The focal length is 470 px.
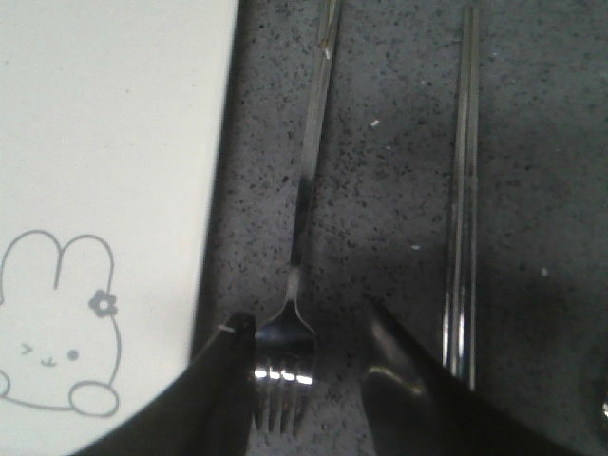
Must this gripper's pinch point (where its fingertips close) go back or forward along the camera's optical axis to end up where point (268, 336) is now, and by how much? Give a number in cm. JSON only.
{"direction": "forward", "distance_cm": 7.6}

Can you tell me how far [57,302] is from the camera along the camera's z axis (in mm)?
196

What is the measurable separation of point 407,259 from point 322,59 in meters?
0.093

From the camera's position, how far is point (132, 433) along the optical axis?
67 mm

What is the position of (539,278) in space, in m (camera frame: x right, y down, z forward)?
(0.097, 0.025, 0.193)

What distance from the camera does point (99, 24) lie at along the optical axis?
0.207 meters

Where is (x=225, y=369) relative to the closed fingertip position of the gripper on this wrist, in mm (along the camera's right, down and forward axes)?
(-17, -4, -31)

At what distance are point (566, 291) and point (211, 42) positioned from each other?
182mm

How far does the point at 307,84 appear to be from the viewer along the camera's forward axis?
204 mm

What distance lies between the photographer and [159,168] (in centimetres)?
20.0

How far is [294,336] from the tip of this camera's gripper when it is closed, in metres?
0.078

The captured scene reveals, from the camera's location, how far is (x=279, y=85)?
8.02 inches

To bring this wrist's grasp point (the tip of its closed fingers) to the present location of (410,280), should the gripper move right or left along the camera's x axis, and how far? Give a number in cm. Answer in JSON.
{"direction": "right", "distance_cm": 4.2}

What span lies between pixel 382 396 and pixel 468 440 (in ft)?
0.106

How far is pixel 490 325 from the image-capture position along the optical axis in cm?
19.2

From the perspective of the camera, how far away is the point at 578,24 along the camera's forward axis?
7.98 inches

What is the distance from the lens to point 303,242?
0.645 ft

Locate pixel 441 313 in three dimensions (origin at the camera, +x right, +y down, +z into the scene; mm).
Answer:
(57, 39, 192)

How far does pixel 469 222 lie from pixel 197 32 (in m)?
0.142

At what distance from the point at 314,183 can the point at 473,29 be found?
0.095 m

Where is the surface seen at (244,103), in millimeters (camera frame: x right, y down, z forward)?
(-25, -49, 203)

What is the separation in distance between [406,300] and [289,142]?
0.271 ft
